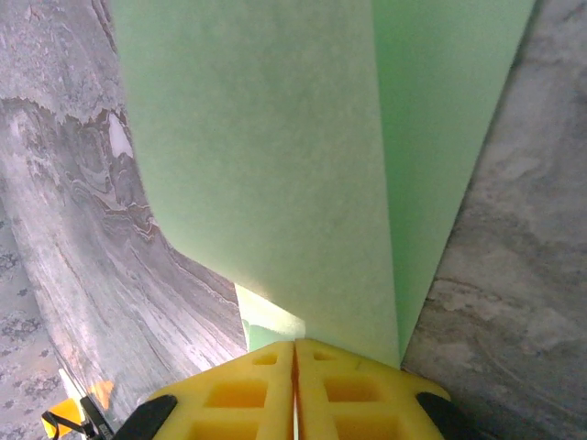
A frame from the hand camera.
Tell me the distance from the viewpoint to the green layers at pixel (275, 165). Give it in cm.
8.0 centimetres.

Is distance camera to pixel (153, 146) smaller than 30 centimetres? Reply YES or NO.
YES.

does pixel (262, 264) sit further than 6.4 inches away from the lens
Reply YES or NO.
NO.

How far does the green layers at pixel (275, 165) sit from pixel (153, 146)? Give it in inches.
2.4 inches.

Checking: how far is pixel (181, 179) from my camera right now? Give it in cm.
11.2 centimetres.

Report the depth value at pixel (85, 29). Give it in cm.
13.7 centimetres.

